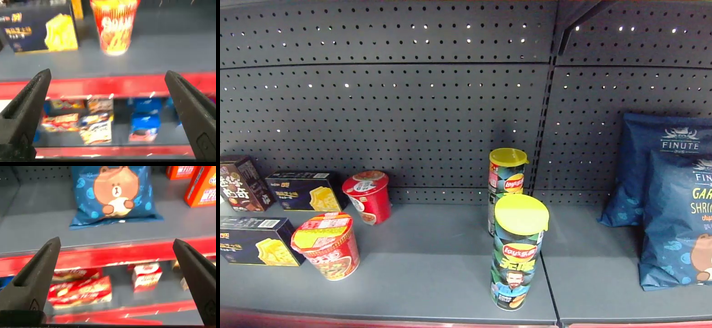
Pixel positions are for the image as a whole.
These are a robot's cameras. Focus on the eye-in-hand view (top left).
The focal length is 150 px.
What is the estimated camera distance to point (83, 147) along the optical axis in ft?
1.908

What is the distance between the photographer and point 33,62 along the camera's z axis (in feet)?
0.999

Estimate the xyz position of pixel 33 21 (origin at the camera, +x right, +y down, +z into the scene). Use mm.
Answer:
(-152, -120, 286)

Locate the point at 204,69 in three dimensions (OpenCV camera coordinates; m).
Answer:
(0.180, -0.021, 0.289)

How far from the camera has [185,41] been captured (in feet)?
1.122

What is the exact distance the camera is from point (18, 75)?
0.941ft

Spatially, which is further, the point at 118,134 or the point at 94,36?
the point at 118,134

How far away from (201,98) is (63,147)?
1.933 ft

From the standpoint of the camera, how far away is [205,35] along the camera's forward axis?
1.179 feet

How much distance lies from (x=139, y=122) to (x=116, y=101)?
0.182 meters

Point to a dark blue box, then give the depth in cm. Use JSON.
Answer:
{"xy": [38, 29], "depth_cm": 29.8}

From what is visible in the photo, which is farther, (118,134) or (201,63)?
(118,134)

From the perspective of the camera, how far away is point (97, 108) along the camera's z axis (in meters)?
0.610

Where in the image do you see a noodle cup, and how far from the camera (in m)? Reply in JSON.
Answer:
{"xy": [115, 24], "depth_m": 0.267}

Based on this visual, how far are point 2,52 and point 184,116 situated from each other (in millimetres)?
385

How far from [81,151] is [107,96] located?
1.349 ft

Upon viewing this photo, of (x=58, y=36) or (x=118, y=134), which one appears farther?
(x=118, y=134)

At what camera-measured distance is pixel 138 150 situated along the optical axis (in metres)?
0.582

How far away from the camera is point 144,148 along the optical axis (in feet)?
1.879
